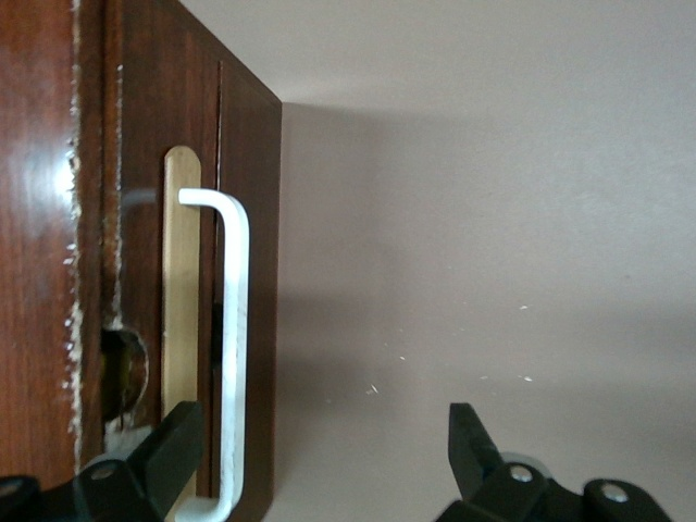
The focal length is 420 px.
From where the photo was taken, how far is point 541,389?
0.319 meters

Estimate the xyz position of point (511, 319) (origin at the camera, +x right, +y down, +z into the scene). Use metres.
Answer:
(0.122, 0.041, 0.320)

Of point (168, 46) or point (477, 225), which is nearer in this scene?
point (168, 46)

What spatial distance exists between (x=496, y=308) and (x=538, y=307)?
0.031 metres

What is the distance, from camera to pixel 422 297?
1.091 ft

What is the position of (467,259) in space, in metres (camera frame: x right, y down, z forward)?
(0.089, -0.005, 0.324)

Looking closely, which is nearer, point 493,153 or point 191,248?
point 191,248

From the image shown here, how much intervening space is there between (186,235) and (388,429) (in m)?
0.230

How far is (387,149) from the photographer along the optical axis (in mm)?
332

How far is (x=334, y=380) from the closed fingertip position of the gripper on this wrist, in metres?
0.188

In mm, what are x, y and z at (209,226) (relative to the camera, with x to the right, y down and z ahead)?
(-76, -21, 224)

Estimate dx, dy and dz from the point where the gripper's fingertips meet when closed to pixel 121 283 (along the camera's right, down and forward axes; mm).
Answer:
(-81, -55, 1)

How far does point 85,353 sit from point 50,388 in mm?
17

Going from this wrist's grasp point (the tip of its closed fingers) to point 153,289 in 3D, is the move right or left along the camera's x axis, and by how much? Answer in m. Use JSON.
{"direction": "left", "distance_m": 0.077}

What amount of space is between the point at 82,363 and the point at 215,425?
0.322ft

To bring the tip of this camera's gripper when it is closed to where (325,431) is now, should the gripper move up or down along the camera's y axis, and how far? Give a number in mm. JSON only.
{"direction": "down", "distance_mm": 77}

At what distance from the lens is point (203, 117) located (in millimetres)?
223

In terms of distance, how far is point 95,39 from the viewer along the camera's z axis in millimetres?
153

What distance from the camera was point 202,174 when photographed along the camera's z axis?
0.740 feet

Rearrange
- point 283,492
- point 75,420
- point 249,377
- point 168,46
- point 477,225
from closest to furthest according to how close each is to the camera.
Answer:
point 75,420, point 168,46, point 249,377, point 477,225, point 283,492

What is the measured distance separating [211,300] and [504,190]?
22.3cm

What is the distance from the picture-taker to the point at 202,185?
0.225 metres

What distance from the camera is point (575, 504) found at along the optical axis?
100mm

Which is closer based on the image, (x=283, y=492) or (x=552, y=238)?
(x=552, y=238)

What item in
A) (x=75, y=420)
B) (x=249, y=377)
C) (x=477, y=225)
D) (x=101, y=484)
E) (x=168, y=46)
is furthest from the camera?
(x=477, y=225)

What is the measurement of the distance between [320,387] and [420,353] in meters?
0.088

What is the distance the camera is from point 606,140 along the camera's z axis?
0.302m
